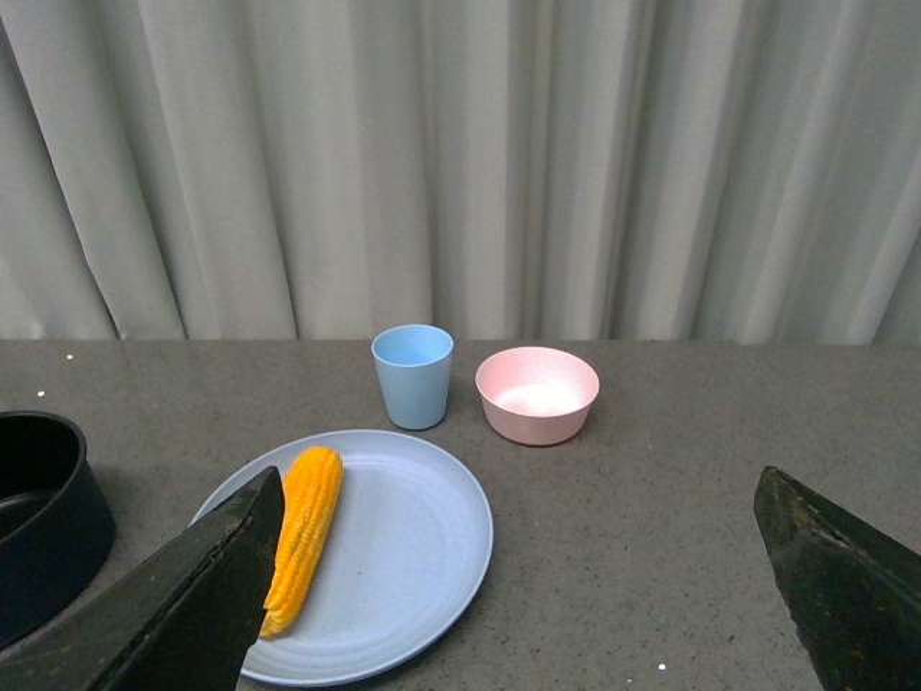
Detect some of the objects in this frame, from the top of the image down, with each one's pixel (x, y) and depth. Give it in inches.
1. gray curtain: [743, 172], 25.2 in
2. light blue cup: [413, 362], 22.9 in
3. pink bowl: [537, 396], 23.6 in
4. black pot: [58, 526], 14.7 in
5. light blue plate: [407, 549], 16.9 in

